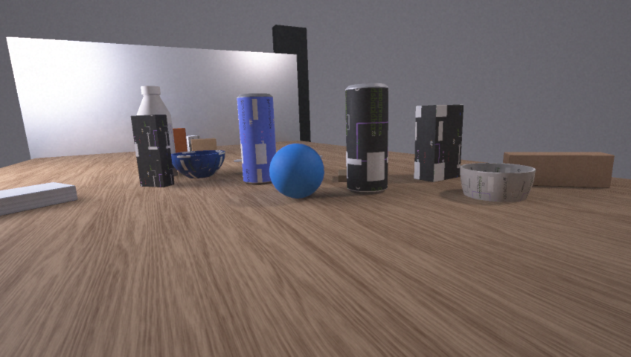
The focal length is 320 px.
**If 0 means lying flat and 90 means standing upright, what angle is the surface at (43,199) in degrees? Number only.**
90

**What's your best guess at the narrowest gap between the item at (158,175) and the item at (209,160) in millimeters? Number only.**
25

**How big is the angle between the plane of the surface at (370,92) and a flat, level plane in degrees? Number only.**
90

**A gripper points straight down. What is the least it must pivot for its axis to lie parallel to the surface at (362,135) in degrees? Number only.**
0

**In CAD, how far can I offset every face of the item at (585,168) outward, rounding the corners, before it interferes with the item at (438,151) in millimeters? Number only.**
55

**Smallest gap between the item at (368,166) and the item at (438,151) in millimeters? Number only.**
78

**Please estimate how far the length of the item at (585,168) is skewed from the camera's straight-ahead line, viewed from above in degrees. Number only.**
70

